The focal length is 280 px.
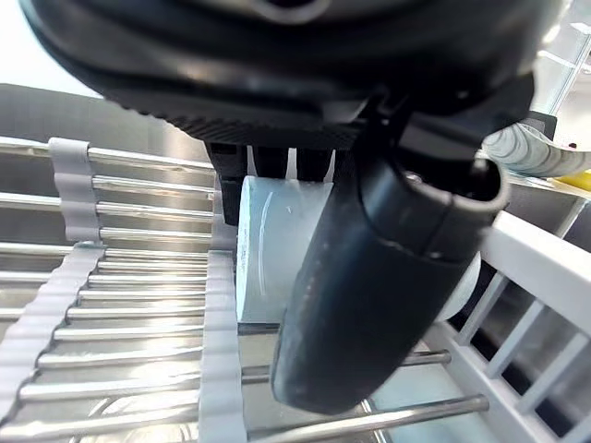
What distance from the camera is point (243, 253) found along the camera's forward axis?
11.0cm

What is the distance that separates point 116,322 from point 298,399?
3.46 inches

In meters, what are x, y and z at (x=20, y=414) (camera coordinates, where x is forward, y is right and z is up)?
(0.080, -0.085, -0.054)

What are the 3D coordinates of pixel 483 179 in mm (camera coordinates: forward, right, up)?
(54, 34, 10)

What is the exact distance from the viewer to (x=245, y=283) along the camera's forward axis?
100 mm

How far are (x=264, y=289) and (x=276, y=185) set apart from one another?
39mm

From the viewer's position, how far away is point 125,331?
10.9 centimetres

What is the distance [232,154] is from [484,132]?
9.2cm

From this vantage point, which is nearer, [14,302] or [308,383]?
[308,383]

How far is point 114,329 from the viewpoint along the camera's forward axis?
112 millimetres

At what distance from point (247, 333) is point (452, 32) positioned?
11.0cm

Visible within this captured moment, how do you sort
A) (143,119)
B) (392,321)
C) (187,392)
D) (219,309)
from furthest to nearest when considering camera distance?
(143,119), (219,309), (187,392), (392,321)

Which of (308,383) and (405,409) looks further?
(405,409)

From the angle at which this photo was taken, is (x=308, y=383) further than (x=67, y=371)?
No

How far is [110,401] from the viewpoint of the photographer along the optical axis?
88mm

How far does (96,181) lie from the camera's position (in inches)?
5.65

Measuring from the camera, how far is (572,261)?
4.63 inches

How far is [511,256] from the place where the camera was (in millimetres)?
132

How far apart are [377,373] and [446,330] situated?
103mm

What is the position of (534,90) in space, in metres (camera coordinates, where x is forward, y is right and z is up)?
(0.048, 0.039, 0.025)

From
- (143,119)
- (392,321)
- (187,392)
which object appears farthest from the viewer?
(143,119)

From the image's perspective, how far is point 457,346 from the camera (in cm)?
14.1

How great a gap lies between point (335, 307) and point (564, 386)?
0.356 feet
